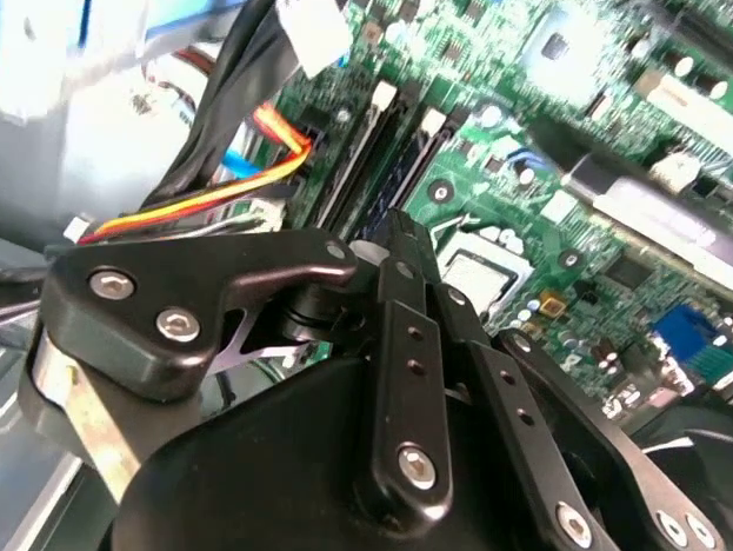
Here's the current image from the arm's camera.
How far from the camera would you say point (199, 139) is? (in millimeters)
142 mm
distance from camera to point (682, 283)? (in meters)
0.234 m
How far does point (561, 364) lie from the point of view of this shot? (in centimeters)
26.9 cm
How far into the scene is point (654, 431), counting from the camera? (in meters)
0.219 m
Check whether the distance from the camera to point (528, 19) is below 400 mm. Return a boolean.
true
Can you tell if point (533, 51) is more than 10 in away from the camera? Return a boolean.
false
